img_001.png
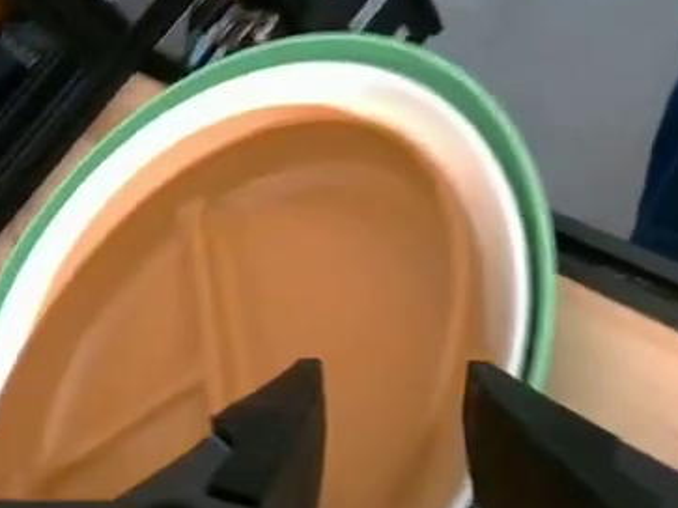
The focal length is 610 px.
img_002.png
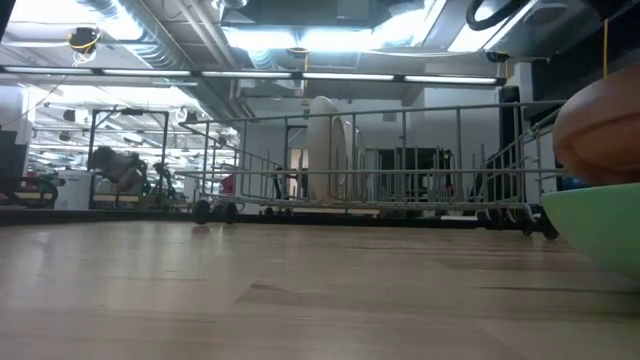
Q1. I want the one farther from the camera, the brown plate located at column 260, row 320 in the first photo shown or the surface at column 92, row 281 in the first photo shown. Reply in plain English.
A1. The surface at column 92, row 281 in the first photo shown is farther.

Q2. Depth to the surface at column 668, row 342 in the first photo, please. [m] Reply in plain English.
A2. 0.175 m from the camera.

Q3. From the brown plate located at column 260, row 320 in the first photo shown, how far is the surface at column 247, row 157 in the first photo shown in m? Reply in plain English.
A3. Roughly 0.071 m in a straight line.

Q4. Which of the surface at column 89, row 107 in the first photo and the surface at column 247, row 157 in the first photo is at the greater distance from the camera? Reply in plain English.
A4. Looks like the surface at column 89, row 107 in the first photo.

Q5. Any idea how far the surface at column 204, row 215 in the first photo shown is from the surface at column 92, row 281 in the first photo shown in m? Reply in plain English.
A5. The distance is about 0.063 m.

